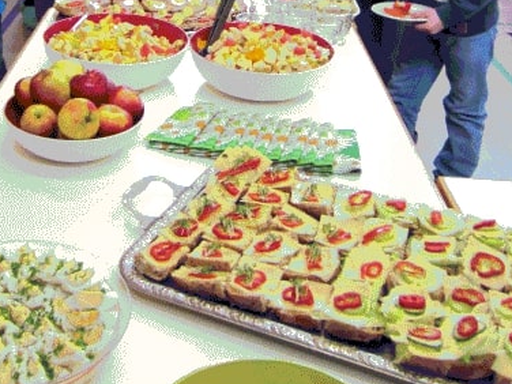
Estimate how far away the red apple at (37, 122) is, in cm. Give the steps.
Edges: (19, 120), (56, 120)
True size: about 7.5 cm
Size in the image = 56 - 19 = 37 px
Focal length: about 800 px
Depth = focal length * true size / size in the image = 800 * 7.5 / 37 = 162.2 cm
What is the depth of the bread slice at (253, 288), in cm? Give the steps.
Edges: (264, 263), (241, 308)
True size: about 7.5 cm
Size in the image = sqrt((264 - 241)^2 + (308 - 263)^2) = 51 px
Depth = focal length * true size / size in the image = 800 * 7.5 / 51 = 117.6 cm
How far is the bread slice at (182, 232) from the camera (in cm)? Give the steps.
Edges: (159, 234), (201, 233)
True size: about 6.9 cm
Size in the image = sqrt((201 - 159)^2 + (234 - 233)^2) = 42 px
Depth = focal length * true size / size in the image = 800 * 6.9 / 42 = 131.4 cm
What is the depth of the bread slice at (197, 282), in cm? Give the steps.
Edges: (171, 274), (223, 286)
True size: about 8.1 cm
Size in the image = sqrt((223 - 171)^2 + (286 - 274)^2) = 53 px
Depth = focal length * true size / size in the image = 800 * 8.1 / 53 = 122.3 cm
